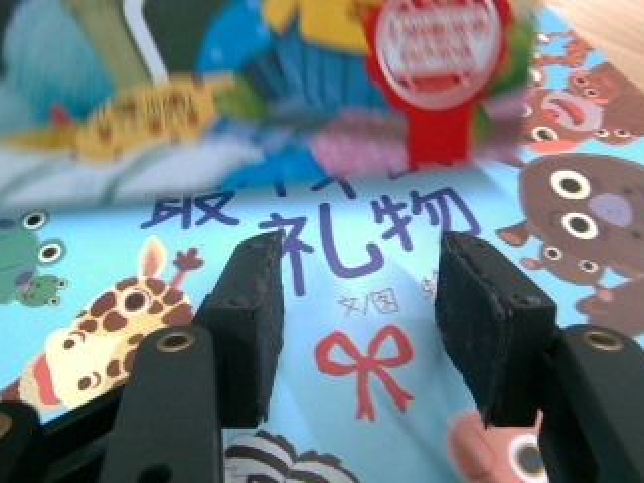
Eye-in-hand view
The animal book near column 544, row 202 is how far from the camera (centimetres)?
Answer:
It's 13.2 centimetres away.
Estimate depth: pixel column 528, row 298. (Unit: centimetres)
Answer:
It's about 6.8 centimetres away.
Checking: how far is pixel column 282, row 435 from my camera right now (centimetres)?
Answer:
Maybe 9.6 centimetres.
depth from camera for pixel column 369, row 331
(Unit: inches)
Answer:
The camera is 4.3 inches from pixel column 369, row 331.
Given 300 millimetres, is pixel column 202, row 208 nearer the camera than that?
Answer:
yes
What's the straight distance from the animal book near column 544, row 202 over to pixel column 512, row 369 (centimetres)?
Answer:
My estimate is 8.0 centimetres.
